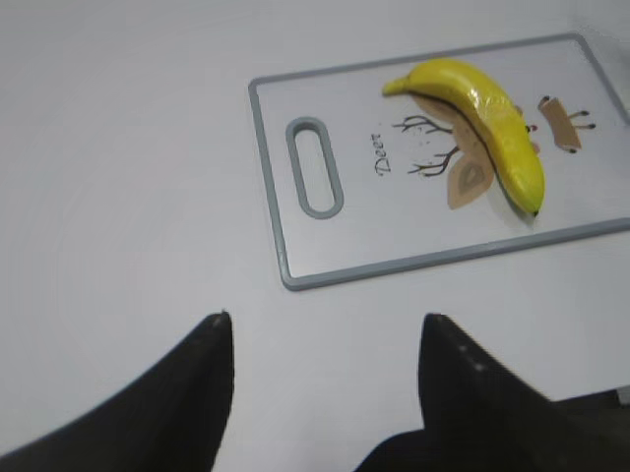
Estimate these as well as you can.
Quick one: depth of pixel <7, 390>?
It's 37.0 cm away.
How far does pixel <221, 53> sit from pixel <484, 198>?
Roughly 31.3 cm in a straight line.
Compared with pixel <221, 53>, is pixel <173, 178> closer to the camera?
Yes.
